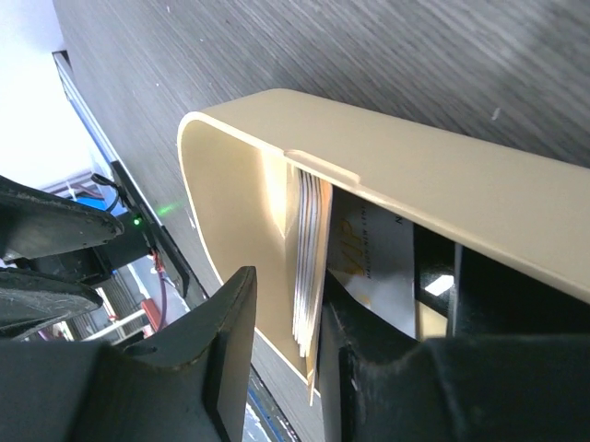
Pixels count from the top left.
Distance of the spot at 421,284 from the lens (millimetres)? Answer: 131 millimetres
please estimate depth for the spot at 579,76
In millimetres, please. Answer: 80 millimetres
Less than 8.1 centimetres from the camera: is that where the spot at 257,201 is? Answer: no
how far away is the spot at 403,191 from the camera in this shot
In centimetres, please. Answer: 7.3 centimetres
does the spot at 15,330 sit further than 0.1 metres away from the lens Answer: yes
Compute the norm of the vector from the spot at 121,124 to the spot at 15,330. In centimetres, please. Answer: 32.1 centimetres
